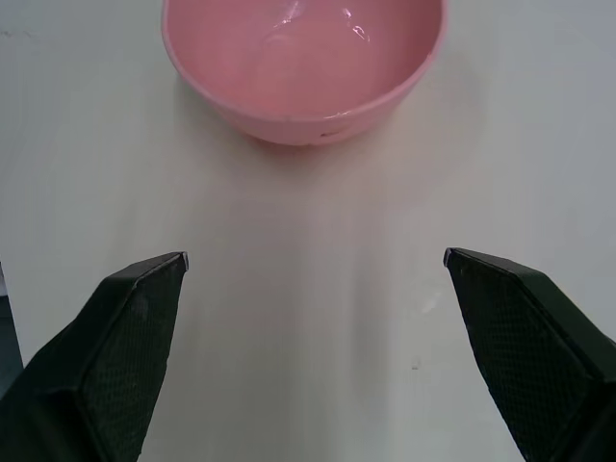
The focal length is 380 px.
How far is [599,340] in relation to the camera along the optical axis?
61 mm

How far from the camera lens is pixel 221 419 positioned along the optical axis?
18.1cm

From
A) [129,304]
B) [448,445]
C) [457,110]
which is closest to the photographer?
[129,304]

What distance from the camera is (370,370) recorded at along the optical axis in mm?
186

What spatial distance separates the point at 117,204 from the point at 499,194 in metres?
0.220

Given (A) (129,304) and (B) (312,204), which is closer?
(A) (129,304)

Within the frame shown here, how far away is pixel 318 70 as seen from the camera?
235mm

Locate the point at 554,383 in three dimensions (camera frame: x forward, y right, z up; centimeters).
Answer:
(6.3, 4.2, -2.6)

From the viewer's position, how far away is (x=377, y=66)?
8.89 inches

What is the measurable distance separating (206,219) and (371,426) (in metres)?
0.137

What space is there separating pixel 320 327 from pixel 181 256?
110 millimetres

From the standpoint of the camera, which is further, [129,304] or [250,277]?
[250,277]

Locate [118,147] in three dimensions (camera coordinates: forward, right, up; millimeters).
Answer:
(233, -114, 51)

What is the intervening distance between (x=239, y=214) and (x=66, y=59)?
0.170m

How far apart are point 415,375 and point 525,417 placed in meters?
0.120

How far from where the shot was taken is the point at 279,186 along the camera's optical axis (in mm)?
222

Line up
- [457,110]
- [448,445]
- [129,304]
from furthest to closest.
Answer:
[457,110], [448,445], [129,304]

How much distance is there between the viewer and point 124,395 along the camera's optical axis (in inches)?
2.62

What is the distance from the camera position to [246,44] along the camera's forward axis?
0.233 meters

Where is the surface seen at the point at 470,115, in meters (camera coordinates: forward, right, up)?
(0.232, 0.103, 0.070)

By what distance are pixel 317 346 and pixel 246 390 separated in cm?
4.0

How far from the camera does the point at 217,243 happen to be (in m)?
0.212
